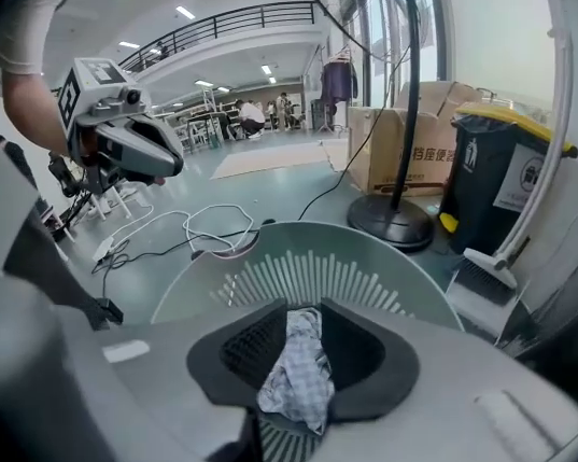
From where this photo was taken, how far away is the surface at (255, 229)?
737mm
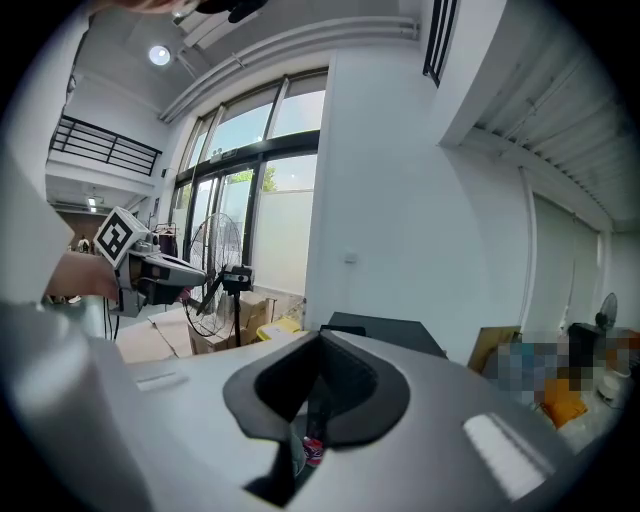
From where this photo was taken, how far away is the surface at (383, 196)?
1127mm
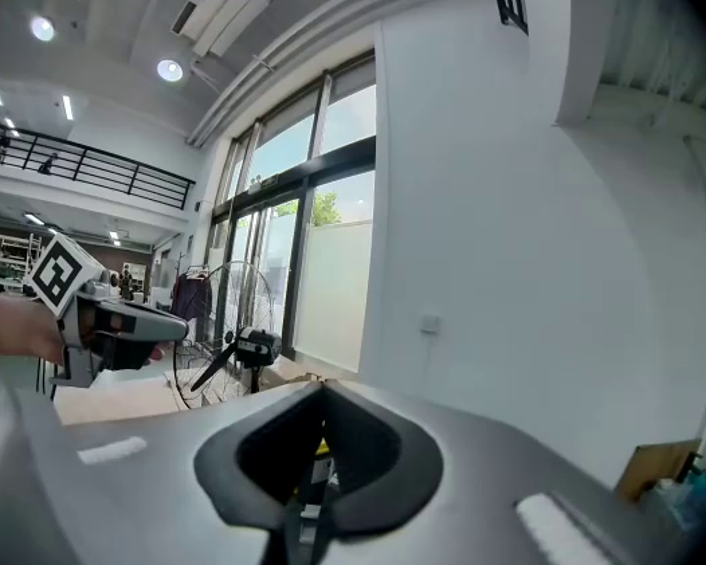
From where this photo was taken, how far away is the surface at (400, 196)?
1144mm
